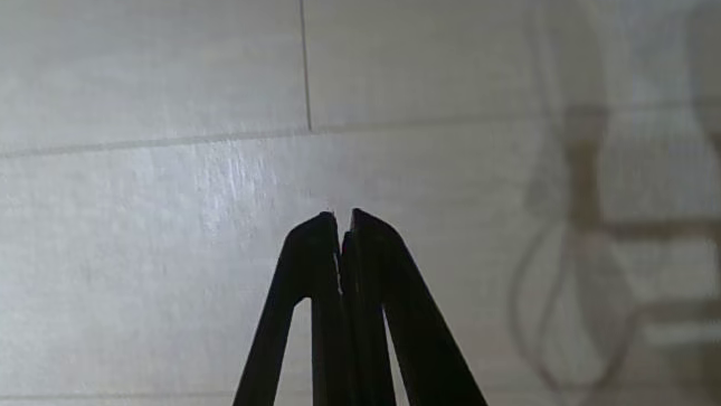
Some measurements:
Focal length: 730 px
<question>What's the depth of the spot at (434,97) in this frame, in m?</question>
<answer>0.533 m</answer>
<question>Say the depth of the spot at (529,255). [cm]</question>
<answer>53.8 cm</answer>
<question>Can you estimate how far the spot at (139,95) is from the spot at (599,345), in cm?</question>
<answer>38.8 cm</answer>
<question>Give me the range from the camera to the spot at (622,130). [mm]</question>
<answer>530 mm</answer>
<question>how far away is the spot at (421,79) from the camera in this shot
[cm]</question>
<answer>53.3 cm</answer>
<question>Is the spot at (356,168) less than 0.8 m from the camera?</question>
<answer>Yes</answer>
